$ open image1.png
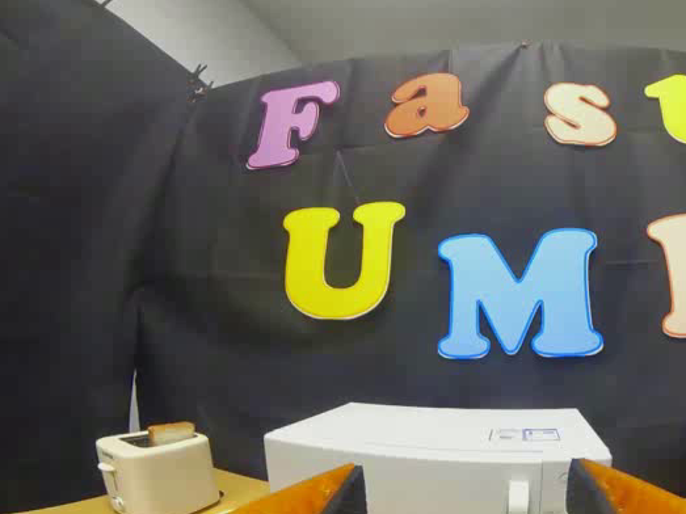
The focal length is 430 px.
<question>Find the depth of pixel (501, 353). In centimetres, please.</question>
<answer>78.0cm.</answer>
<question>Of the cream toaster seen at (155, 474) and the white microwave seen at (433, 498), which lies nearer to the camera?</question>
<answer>The white microwave.</answer>
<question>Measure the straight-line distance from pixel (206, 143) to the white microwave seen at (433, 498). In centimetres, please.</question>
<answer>126.6cm.</answer>
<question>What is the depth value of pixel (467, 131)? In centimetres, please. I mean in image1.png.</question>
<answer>100.7cm.</answer>
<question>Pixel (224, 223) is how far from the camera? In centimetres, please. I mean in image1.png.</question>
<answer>115.3cm.</answer>
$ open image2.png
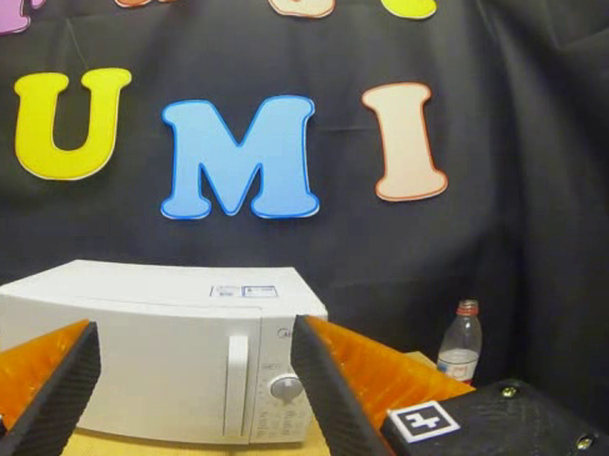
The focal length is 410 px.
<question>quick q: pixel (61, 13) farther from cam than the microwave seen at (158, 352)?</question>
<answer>Yes.</answer>
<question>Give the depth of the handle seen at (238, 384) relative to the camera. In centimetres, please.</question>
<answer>43.1cm.</answer>
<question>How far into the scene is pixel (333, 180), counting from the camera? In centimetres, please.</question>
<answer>86.4cm.</answer>
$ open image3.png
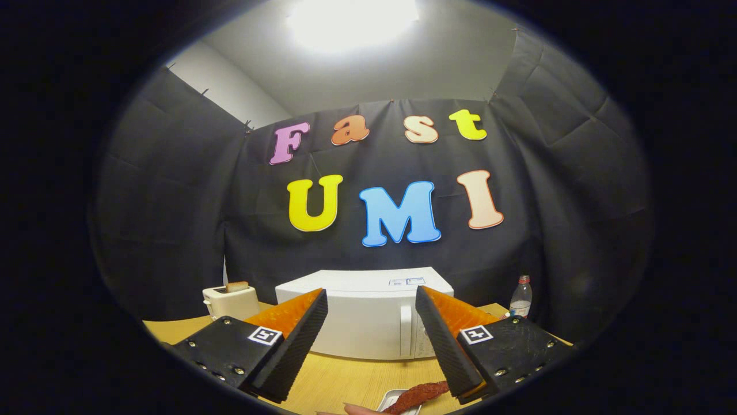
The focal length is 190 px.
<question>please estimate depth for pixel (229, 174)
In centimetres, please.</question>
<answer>92.5cm.</answer>
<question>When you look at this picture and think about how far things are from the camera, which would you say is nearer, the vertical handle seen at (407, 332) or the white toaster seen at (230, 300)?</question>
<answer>The vertical handle.</answer>
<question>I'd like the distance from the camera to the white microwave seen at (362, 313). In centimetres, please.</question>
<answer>33.5cm.</answer>
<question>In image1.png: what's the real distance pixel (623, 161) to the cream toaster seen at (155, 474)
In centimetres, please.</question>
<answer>119.5cm.</answer>
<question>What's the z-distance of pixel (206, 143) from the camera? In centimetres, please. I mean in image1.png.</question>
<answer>129.0cm.</answer>
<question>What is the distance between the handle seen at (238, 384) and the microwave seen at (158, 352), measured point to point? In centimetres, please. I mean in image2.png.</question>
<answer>9.9cm.</answer>
